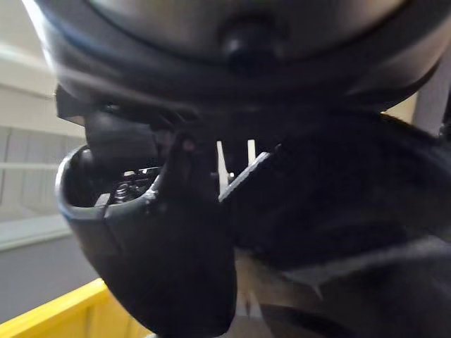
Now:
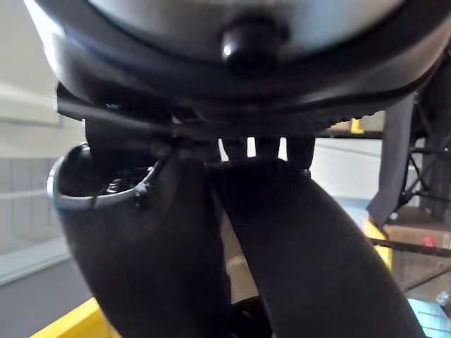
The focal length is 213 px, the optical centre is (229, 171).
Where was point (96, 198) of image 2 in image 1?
on the gripper
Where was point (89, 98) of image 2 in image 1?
on the gripper
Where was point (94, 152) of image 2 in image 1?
on the gripper
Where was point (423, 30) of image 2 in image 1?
on the gripper
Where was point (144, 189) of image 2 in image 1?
moved
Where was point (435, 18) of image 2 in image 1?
on the gripper
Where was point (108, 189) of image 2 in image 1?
on the gripper
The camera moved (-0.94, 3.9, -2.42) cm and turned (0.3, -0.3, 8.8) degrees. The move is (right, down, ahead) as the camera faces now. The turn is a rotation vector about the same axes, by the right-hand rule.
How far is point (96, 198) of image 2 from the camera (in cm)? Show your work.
Match in image 1: it moves with the camera, so can't triangulate
Estimated depth: about 5.5 cm
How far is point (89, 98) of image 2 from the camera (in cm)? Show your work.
Match in image 1: it moves with the camera, so can't triangulate
Estimated depth: about 5.9 cm
